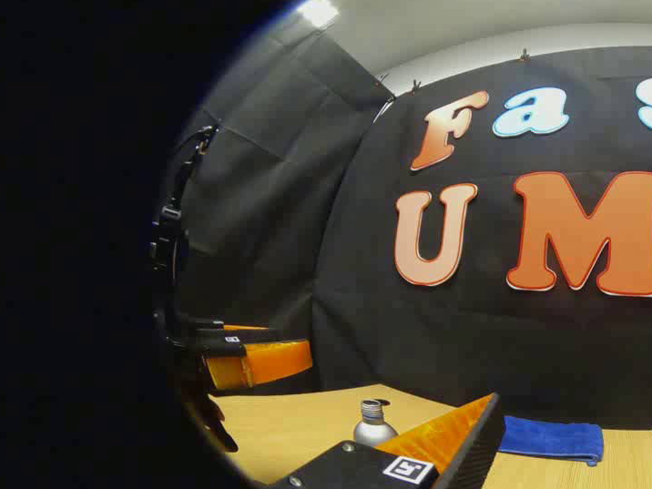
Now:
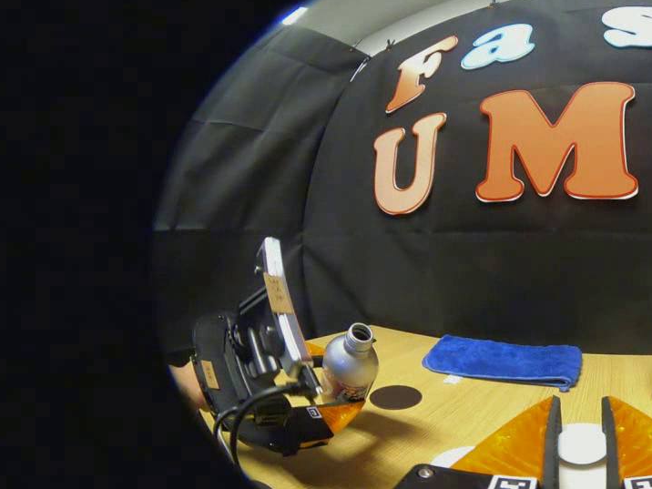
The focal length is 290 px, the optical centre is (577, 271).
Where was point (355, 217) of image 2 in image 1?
[372, 276]
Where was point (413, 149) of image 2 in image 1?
[440, 219]
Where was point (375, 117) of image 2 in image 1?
[399, 171]
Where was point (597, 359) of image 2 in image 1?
[617, 435]
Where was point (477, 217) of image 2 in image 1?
[504, 300]
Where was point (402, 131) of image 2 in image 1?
[428, 196]
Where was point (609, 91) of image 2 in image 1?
[644, 183]
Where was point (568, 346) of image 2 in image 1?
[589, 424]
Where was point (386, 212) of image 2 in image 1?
[407, 280]
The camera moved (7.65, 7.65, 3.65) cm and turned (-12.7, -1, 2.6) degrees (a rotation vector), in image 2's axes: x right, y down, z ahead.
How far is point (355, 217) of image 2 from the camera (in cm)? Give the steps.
Same point in image 1: (372, 276)
Lens distortion: too large to triangulate
Depth ~ 72.8 cm
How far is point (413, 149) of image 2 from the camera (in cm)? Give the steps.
Same point in image 1: (440, 219)
Lens distortion: too large to triangulate
Depth ~ 65.0 cm
